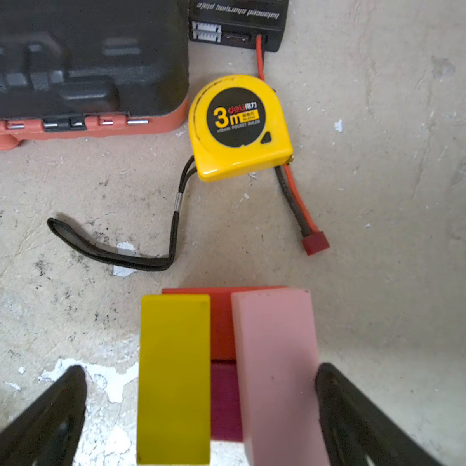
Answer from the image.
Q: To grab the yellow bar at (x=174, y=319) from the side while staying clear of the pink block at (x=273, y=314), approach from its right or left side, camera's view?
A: left
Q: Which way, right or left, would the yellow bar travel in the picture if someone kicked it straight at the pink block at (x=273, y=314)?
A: right
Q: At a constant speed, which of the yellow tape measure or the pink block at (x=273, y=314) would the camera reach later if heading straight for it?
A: the yellow tape measure
